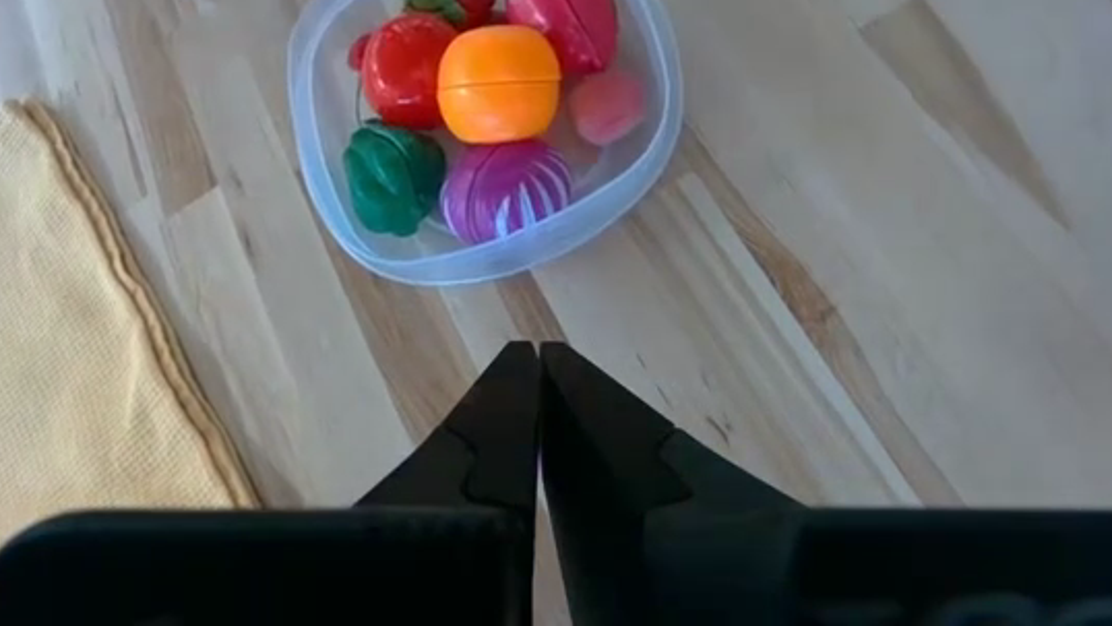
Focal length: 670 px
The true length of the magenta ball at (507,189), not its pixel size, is 57 millimeters.
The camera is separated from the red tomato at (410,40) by 294 millimeters.
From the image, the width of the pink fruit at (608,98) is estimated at 33 millimeters.
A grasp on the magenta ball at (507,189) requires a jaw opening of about 37 millimeters.
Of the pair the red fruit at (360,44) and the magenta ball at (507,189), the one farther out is the red fruit.
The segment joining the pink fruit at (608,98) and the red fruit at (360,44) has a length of 123 millimeters.
